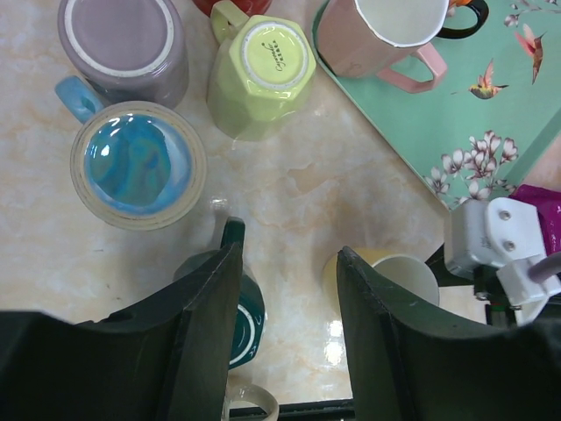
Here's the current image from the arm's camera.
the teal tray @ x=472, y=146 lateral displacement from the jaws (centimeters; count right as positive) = +22
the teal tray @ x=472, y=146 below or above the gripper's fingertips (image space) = above
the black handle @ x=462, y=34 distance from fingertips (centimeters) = 33
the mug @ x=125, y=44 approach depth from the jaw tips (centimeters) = 16
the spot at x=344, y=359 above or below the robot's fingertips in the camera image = below
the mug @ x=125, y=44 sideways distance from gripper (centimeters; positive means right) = -11
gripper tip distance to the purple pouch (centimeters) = 37
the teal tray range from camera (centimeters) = 41
